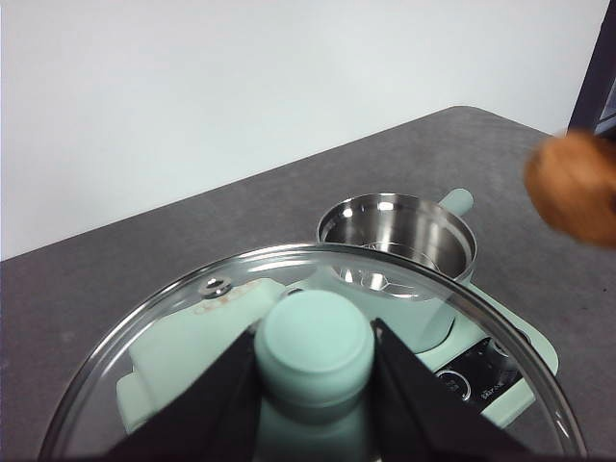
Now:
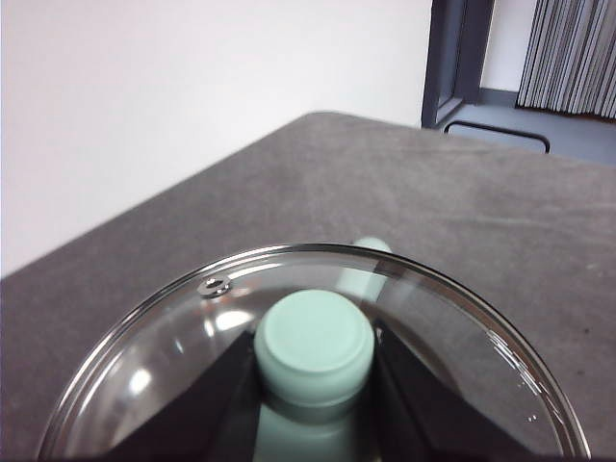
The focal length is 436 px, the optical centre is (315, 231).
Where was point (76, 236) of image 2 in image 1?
[281, 164]
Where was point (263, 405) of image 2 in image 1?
moved
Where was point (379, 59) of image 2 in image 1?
[532, 67]
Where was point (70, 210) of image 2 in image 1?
[283, 147]
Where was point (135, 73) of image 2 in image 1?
[339, 65]
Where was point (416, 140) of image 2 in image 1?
[538, 141]
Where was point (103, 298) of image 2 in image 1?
[297, 201]
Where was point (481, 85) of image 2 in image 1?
out of view
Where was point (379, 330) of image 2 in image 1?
on the gripper
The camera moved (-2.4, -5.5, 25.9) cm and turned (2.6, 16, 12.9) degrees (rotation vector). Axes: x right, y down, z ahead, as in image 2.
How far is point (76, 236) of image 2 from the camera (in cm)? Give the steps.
In image 1: (281, 164)
Lens distortion: small
Corrected for the turn = (281, 164) rotated by (-2.6, -16, -12.9) degrees = (141, 204)
Shift in x = 141 - 76 = 65 px
Pixels from centre = 141 - 315 = -174 px
Depth = (focal length × move right - pixels from centre × move ahead) / shift = (436 × (-2.4) - (-174) × 25.9) / 65 = (-1046.4 - (-4506.6)) / 65 = 3460.2 / 65 = 53.2 cm
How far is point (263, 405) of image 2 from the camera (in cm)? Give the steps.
In image 1: it moved, so can't triangulate
Depth ≈ 11.0 cm
